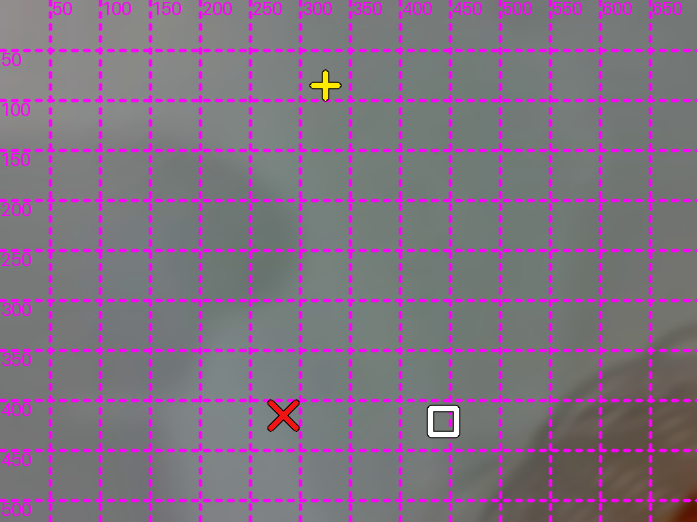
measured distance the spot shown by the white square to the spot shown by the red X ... 3.4 cm
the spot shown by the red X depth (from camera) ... 20.1 cm
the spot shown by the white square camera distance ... 20.8 cm
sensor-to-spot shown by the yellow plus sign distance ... 21.7 cm
